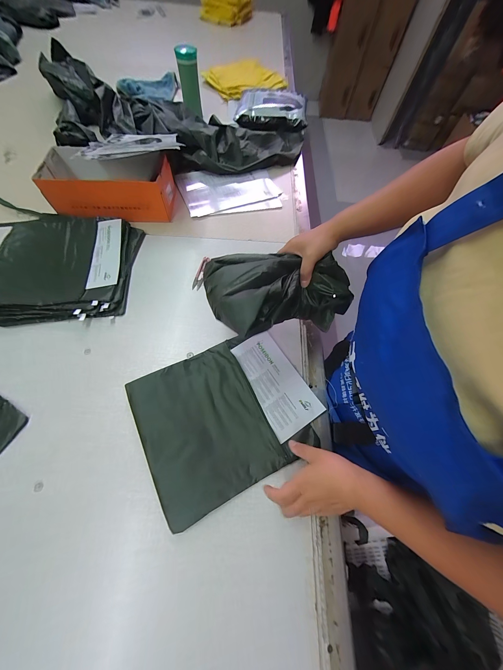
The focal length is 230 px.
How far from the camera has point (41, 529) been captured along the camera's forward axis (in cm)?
37.1

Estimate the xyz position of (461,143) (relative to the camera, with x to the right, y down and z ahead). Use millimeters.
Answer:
(293, -268, 324)

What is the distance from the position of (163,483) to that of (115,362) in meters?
0.258

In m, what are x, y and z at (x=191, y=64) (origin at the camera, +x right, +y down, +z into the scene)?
(-0.225, -1.010, 0.866)

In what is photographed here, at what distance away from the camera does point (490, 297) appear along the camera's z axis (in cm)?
14.7

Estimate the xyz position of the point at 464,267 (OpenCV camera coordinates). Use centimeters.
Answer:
(14.6, -4.6, 15.9)

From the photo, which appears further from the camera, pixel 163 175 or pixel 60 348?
pixel 163 175

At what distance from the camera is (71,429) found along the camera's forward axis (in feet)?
1.407

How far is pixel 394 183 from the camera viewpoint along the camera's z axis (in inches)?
14.46

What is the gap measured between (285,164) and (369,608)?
1761 mm

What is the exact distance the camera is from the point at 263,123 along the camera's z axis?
0.930 metres

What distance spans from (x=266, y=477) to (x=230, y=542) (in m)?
0.108

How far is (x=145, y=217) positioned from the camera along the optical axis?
673 mm

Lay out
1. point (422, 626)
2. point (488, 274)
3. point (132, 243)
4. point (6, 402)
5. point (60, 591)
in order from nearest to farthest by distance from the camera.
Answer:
point (488, 274) < point (60, 591) < point (6, 402) < point (132, 243) < point (422, 626)

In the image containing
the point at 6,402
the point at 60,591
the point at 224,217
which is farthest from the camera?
the point at 224,217

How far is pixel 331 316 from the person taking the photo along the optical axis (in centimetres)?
42.7

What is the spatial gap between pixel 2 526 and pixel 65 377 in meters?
0.241

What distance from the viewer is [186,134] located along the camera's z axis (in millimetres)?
767

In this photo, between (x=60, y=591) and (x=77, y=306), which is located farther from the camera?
(x=77, y=306)

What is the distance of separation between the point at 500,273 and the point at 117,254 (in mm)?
697

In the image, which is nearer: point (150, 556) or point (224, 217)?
point (150, 556)

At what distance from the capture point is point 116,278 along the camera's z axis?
563 mm

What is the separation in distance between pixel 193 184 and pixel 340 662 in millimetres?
1089
